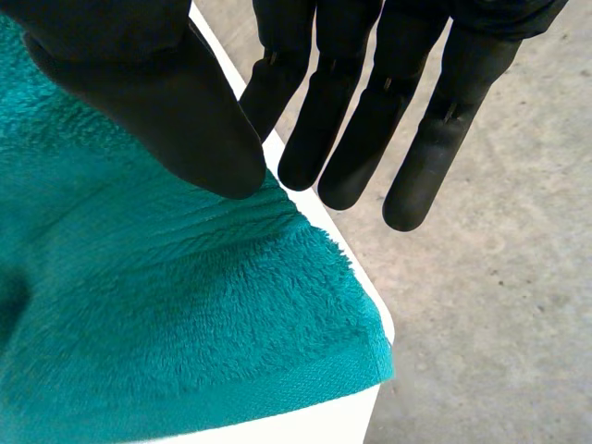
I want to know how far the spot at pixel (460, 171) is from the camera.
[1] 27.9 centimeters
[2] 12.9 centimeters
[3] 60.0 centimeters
3

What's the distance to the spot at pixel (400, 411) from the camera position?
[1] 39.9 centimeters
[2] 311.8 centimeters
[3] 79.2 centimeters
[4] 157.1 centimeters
3

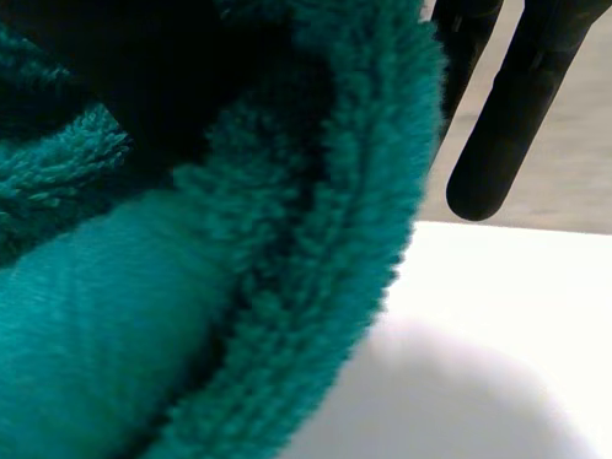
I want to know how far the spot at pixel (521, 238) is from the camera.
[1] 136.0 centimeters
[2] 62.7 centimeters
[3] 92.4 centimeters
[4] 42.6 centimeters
4

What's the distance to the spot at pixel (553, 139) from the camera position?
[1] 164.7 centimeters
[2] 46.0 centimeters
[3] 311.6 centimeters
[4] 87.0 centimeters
2

